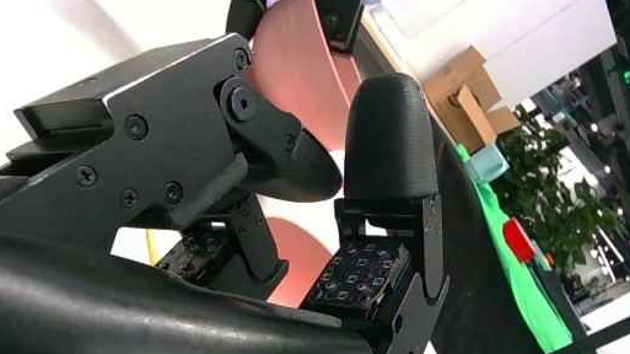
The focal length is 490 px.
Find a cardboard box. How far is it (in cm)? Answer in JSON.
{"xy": [462, 94], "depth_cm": 221.6}
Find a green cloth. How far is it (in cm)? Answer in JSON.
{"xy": [544, 321], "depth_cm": 93.9}
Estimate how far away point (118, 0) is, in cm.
37.1
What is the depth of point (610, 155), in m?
4.749
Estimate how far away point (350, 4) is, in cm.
31.2
